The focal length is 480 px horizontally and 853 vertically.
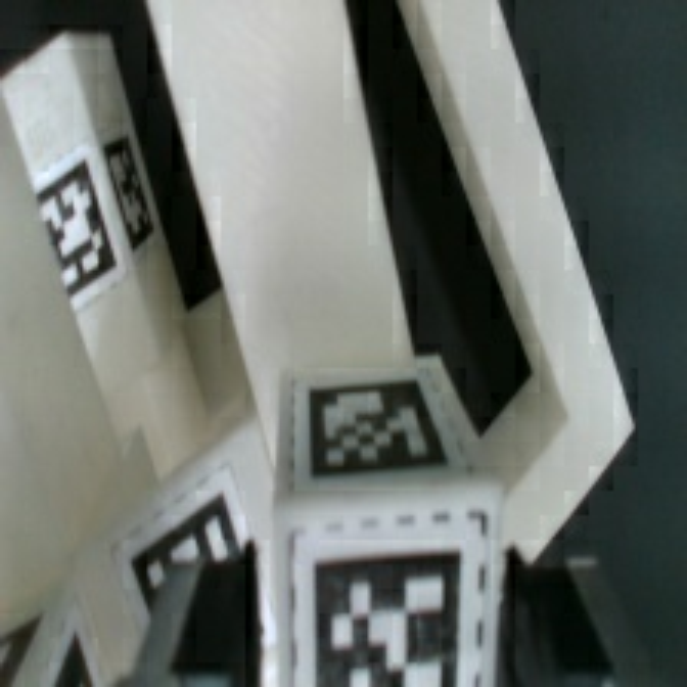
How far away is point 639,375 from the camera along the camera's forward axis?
0.697ft

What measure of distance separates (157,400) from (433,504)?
12.0 centimetres

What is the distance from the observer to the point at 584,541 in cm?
22.3

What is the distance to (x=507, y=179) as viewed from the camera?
0.163m

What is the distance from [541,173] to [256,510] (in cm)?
11.9

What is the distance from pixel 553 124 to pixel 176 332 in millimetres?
151

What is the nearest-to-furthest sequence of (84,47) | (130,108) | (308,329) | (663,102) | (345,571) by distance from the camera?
(345,571) < (308,329) < (84,47) < (130,108) < (663,102)

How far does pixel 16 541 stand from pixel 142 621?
0.024 m

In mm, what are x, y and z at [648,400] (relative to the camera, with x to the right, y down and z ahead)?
(133, 15, 215)

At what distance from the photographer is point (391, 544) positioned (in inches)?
2.53

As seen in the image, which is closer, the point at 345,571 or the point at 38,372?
the point at 345,571

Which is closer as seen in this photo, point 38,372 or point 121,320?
point 38,372

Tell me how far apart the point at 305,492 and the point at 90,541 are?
0.054 metres

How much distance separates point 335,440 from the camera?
67 millimetres

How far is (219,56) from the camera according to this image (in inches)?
3.23

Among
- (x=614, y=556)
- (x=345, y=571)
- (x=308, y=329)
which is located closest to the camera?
(x=345, y=571)

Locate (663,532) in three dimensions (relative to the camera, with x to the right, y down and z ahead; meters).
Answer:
(0.147, 0.051, 0.227)

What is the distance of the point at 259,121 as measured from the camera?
84 mm

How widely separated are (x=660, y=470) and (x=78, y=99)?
245 mm

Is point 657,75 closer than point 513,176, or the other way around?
point 513,176

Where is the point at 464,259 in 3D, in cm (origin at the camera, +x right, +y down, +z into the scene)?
(4.7, -1.8, 19.7)

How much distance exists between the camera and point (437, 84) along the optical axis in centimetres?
17.0

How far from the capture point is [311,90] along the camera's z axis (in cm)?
8.4
